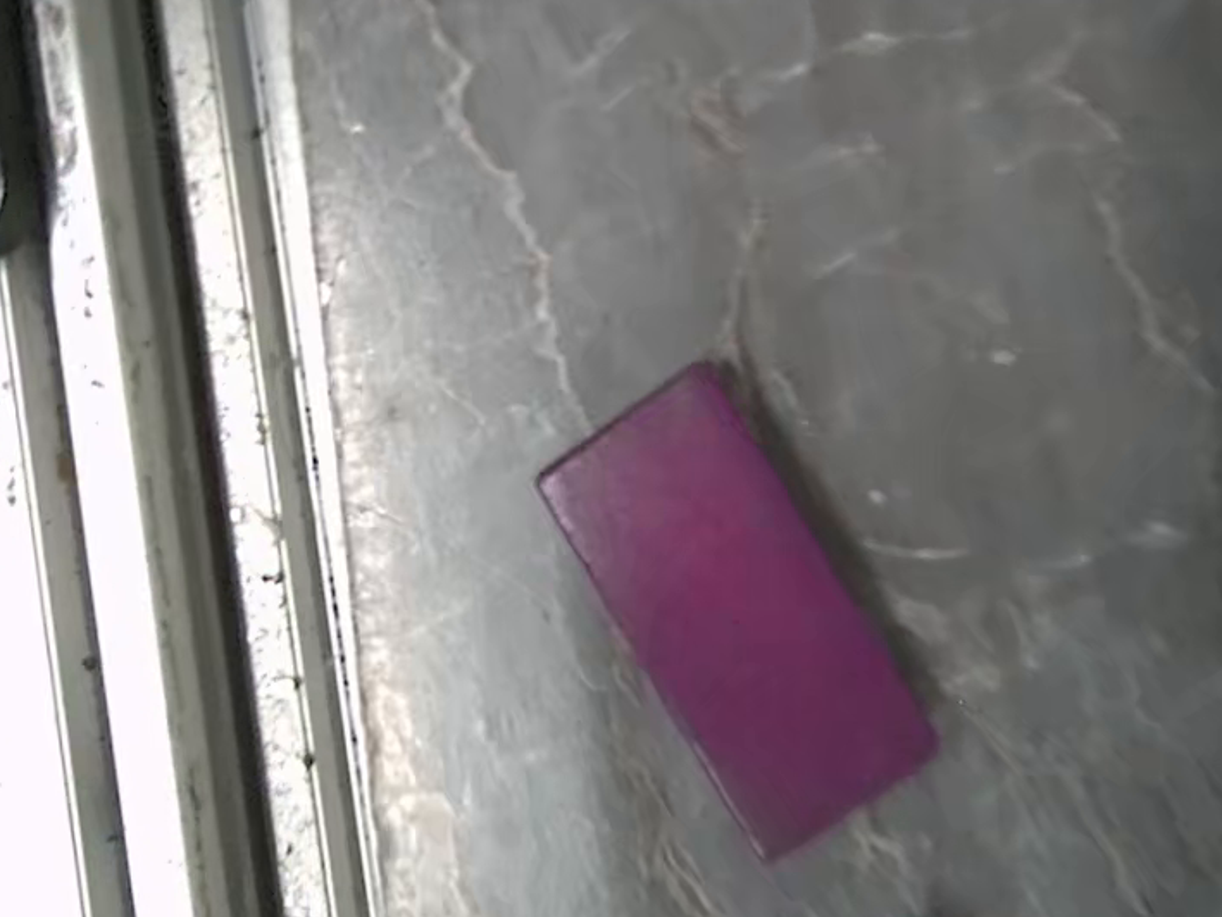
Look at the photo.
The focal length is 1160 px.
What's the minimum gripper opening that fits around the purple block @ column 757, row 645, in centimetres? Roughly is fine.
Looks like 3 centimetres.
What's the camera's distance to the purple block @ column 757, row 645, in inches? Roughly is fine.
That's 6 inches.
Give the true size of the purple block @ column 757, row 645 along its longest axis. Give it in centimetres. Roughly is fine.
It measures roughly 6 centimetres.
